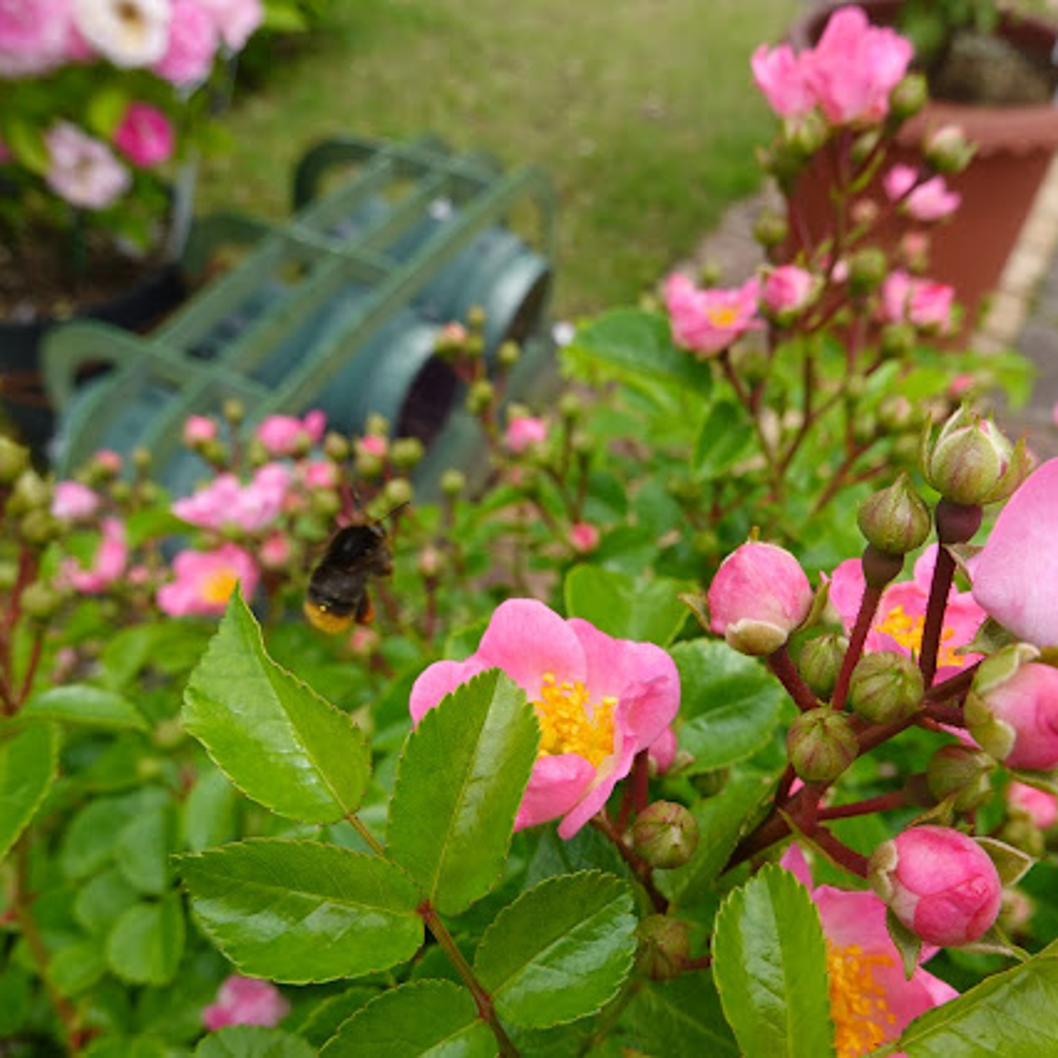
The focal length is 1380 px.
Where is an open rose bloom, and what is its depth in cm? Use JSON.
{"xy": [569, 704], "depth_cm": 26.4}
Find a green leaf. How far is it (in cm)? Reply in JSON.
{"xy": [304, 910], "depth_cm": 22.0}
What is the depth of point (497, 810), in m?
0.22
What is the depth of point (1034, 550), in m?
0.20
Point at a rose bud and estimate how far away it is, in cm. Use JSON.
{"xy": [937, 885], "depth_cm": 20.8}
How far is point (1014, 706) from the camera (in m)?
0.20
